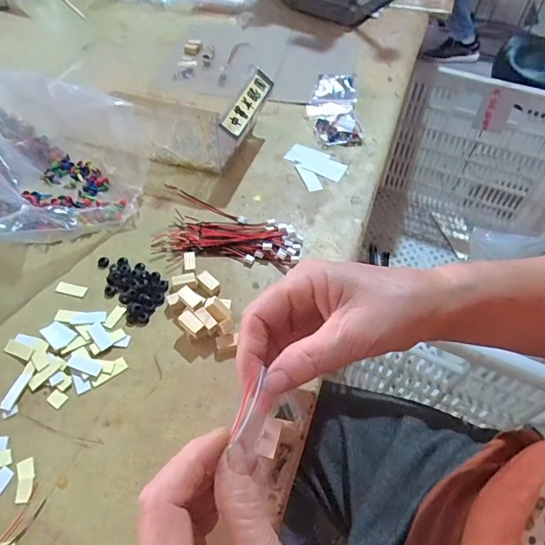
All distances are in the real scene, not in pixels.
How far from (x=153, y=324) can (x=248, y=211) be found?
156 mm

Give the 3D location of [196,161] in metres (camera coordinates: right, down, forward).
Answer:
(-0.085, -0.125, 0.464)

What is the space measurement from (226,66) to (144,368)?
47.9 cm

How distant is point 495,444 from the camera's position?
0.398 metres

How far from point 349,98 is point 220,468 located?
0.497 metres

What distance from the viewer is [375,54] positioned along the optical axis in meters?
0.648

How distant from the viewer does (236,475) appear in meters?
0.197

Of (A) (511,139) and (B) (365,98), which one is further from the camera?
(A) (511,139)

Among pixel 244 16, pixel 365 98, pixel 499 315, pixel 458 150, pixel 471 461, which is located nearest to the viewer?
pixel 499 315

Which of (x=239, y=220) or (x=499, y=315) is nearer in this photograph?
(x=499, y=315)

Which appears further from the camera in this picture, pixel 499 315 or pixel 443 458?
pixel 443 458

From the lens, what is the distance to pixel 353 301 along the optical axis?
0.225 m

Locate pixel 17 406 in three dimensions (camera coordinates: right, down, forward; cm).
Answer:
(-19.0, 10.0, 30.7)

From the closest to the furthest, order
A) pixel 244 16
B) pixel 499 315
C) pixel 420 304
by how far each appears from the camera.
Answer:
pixel 420 304 → pixel 499 315 → pixel 244 16

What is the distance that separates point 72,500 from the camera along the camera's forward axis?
0.891ft

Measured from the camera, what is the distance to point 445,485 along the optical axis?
15.01 inches

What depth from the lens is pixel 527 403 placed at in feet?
1.608

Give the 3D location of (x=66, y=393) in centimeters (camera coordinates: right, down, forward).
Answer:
(-15.7, 9.2, 31.4)

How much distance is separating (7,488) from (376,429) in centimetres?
37.3

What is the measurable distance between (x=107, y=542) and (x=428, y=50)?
2563 mm

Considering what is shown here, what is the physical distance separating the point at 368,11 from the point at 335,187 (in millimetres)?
455

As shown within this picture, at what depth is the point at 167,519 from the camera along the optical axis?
6.57 inches

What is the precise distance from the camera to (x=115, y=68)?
0.549m
